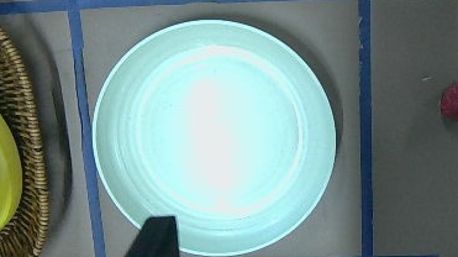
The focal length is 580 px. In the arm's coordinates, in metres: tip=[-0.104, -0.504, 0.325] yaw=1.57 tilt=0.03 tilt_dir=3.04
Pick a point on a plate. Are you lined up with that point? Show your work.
Plate: pixel (215, 121)
Going straight down, the gripper lands at: (330, 71)
Gap right in the image ≈ -0.096 m
Gap up in the image ≈ -0.040 m
Image right, in the arm's axes = (cos(yaw), sin(yaw)) = (cos(1.57), sin(1.57)) = (0.001, 1.000)
Image up, in the arm's axes = (-sin(yaw), cos(yaw)) = (-1.000, 0.001)
Move = gap right · image right + gap up · image up = -0.096 · (0.001, 1.000) + (-0.040) · (-1.000, 0.001) = (0.040, -0.096) m
Goal = tip + move = (-0.104, -0.504) + (0.040, -0.096) = (-0.064, -0.600) m
Length of the move = √(0.040² + (-0.096)²) = 0.104 m
Lined up (within 0.02 m)? 0.104 ≥ 0.02, so no
